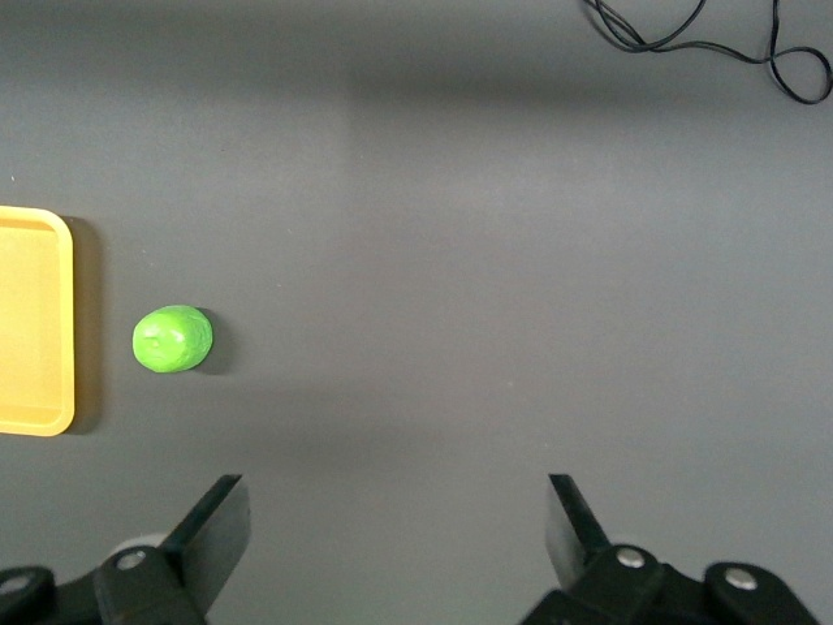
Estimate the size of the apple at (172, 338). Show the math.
Actual span ~ 7.2 cm
Opposite edges: (167, 306), (178, 371)
Span in pixels = sqrt((178 - 167)**2 + (371 - 306)**2) = 66 px
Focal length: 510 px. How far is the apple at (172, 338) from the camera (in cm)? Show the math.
Depth = focal length * actual span / span in pixels = 510 * 7.2 / 66 = 55.6 cm
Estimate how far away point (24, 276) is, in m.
0.593
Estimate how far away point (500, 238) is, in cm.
56.9
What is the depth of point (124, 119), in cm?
56.9
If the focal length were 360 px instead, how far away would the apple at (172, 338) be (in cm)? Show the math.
Depth = focal length * actual span / span in pixels = 360 * 7.2 / 66 = 39.3 cm
